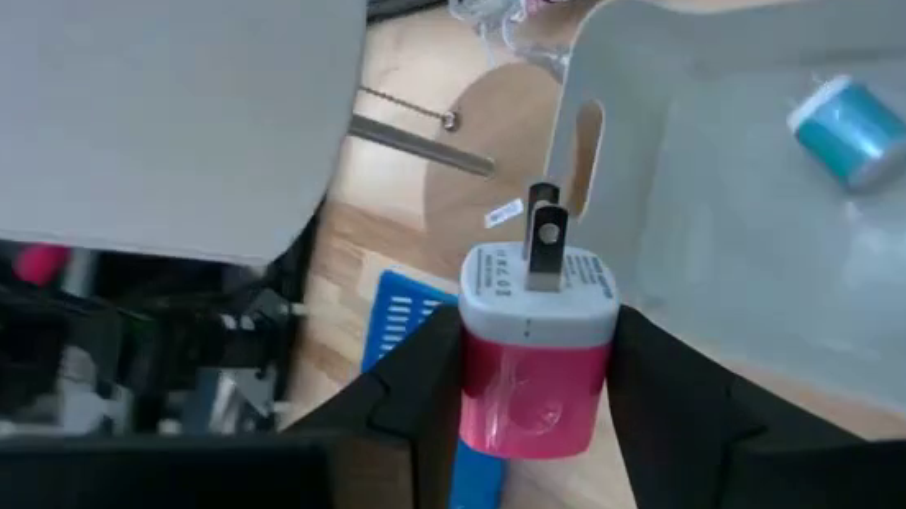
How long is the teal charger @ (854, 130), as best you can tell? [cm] About 4.4 centimetres.
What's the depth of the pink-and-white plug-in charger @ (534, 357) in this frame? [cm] About 9.0 centimetres.
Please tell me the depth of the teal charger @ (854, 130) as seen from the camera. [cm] About 20.5 centimetres.
